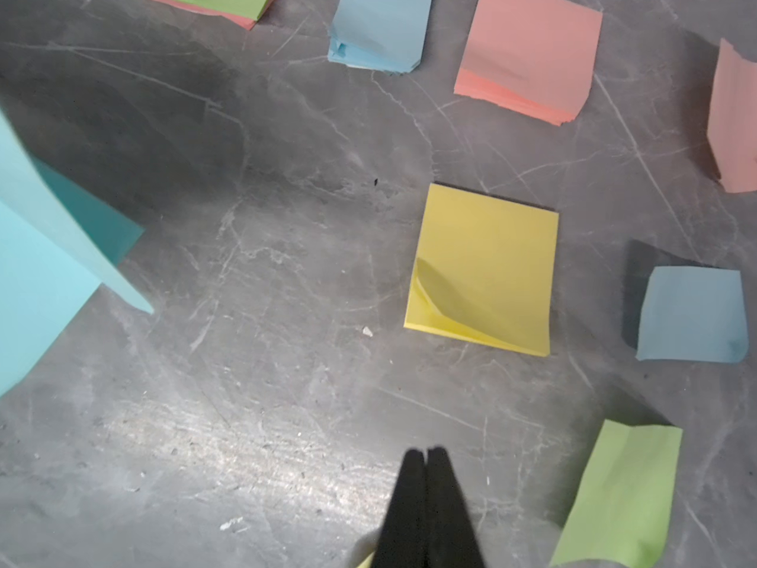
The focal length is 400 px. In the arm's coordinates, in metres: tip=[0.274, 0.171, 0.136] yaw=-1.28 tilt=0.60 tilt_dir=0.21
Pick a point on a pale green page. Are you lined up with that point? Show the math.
Pale green page: at (616, 528)
Going straight down, the gripper lands at: (404, 377)
Gap right in the picture ≈ 0.117 m
Gap up in the picture ≈ -0.076 m
Picture right, in the arm's axes = (cos(yaw), sin(yaw)) = (cos(-1.28), sin(-1.28)) = (0.287, -0.958)
Picture up, in the arm's axes = (-sin(yaw), cos(yaw)) = (0.958, 0.287)
Move = gap right × picture right + gap up × picture up = 0.117 × (0.287, -0.958) + (-0.076) × (0.958, 0.287) = (-0.039, -0.134) m
Goal = tip + move = (0.274, 0.171) + (-0.039, -0.134) = (0.235, 0.037) m
Length of the move = √((-0.039)² + (-0.134)²) = 0.140 m
Lined up (within 0.02 m)? 0.140 ≥ 0.02, so no
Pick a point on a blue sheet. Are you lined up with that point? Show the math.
Blue sheet: at (379, 26)
Going straight down, the gripper lands at: (404, 377)
Gap right in the picture ≈ -0.017 m
Gap up in the picture ≈ 0.181 m
Picture right, in the arm's axes = (cos(yaw), sin(yaw)) = (cos(-1.28), sin(-1.28)) = (0.287, -0.958)
Picture up, in the arm's axes = (-sin(yaw), cos(yaw)) = (0.958, 0.287)
Move = gap right × picture right + gap up × picture up = -0.017 × (0.287, -0.958) + 0.181 × (0.958, 0.287) = (0.169, 0.068) m
Goal = tip + move = (0.274, 0.171) + (0.169, 0.068) = (0.443, 0.239) m
Length of the move = √(0.169² + 0.068²) = 0.182 m
Lined up (within 0.02 m)? 0.182 ≥ 0.02, so no
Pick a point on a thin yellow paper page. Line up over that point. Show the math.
Thin yellow paper page: at (486, 249)
Going straight down, the gripper lands at: (404, 377)
Gap right in the picture ≈ 0.044 m
Gap up in the picture ≈ 0.065 m
Picture right, in the arm's axes = (cos(yaw), sin(yaw)) = (cos(-1.28), sin(-1.28)) = (0.287, -0.958)
Picture up, in the arm's axes = (-sin(yaw), cos(yaw)) = (0.958, 0.287)
Move = gap right × picture right + gap up × picture up = 0.044 × (0.287, -0.958) + 0.065 × (0.958, 0.287) = (0.075, -0.023) m
Goal = tip + move = (0.274, 0.171) + (0.075, -0.023) = (0.349, 0.148) m
Length of the move = √(0.075² + (-0.023)²) = 0.078 m
Lined up to begin with (within 0.02 m)? 0.078 ≥ 0.02, so no
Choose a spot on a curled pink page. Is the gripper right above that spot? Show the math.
Curled pink page: at (746, 143)
Going straight down, the gripper lands at: (404, 377)
Gap right in the picture ≈ 0.208 m
Gap up in the picture ≈ 0.130 m
Picture right, in the arm's axes = (cos(yaw), sin(yaw)) = (cos(-1.28), sin(-1.28)) = (0.287, -0.958)
Picture up, in the arm's axes = (-sin(yaw), cos(yaw)) = (0.958, 0.287)
Move = gap right × picture right + gap up × picture up = 0.208 × (0.287, -0.958) + 0.130 × (0.958, 0.287) = (0.184, -0.162) m
Goal = tip + move = (0.274, 0.171) + (0.184, -0.162) = (0.458, 0.009) m
Length of the move = √(0.184² + (-0.162)²) = 0.245 m
Lined up (within 0.02 m)? 0.245 ≥ 0.02, so no
